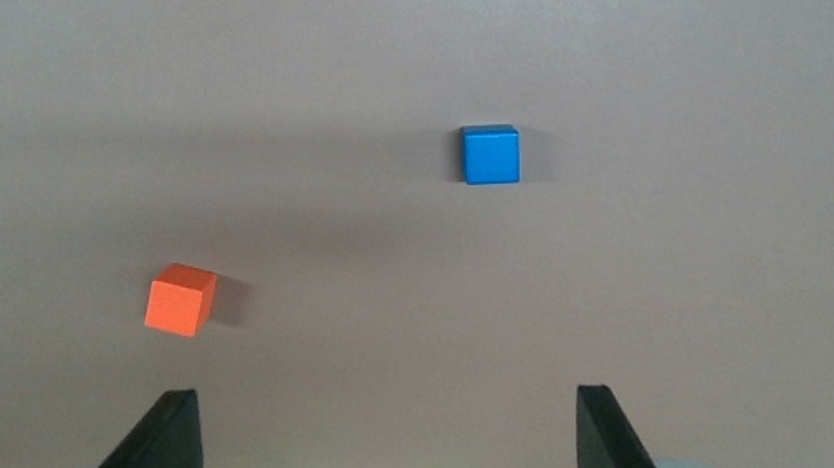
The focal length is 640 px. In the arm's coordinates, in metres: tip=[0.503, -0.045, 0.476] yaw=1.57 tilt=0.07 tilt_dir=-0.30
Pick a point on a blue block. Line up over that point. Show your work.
Blue block: pixel (490, 156)
Going straight down, the gripper lands at: (424, 136)
Offset right in the picture ≈ 0.061 m
Offset up in the picture ≈ -0.012 m
Picture right, in the arm's axes = (cos(yaw), sin(yaw)) = (cos(1.57), sin(1.57)) = (0.001, 1.000)
Picture up, in the arm's axes = (-sin(yaw), cos(yaw)) = (-1.000, 0.001)
Move = offset right × picture right + offset up × picture up = 0.061 × (0.001, 1.000) + (-0.012) × (-1.000, 0.001) = (0.012, 0.061) m
Target = tip + move = (0.503, -0.045) + (0.012, 0.061) = (0.515, 0.016) m
Distance to move = √(0.012² + 0.061²) = 0.062 m
Already lined up (within 0.02 m)? 0.062 ≥ 0.02, so no
